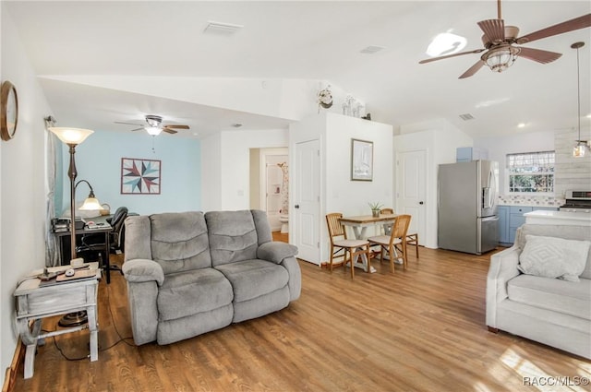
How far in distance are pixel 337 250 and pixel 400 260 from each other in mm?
1051

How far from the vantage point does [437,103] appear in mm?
5629

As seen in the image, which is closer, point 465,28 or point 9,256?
point 9,256

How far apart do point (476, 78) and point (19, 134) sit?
569cm

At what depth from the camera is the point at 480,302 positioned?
332 cm

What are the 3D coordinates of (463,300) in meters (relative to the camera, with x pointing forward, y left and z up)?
(3.38, -1.89, -1.17)

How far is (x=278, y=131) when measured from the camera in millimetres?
6047

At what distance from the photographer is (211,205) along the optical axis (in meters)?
6.77

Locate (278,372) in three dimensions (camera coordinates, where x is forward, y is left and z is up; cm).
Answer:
(208, 12, -122)

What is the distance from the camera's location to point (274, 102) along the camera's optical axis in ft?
15.9

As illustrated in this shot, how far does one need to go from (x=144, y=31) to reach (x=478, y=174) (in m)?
5.66

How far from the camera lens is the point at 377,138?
558cm

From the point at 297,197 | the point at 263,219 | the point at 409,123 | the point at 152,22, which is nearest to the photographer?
the point at 152,22

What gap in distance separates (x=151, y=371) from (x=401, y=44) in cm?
430

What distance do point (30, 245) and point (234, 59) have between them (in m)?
2.77

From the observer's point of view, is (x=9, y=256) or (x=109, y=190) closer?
(x=9, y=256)

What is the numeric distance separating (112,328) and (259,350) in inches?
57.0

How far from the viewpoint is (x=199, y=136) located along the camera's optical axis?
6.79m

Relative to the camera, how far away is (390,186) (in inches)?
233

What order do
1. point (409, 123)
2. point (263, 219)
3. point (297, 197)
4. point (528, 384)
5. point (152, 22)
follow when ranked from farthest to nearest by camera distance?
point (409, 123), point (297, 197), point (263, 219), point (152, 22), point (528, 384)

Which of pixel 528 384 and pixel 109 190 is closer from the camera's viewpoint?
pixel 528 384

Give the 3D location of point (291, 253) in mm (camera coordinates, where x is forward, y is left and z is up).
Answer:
(3170, 44, -604)

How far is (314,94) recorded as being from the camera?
5289 millimetres
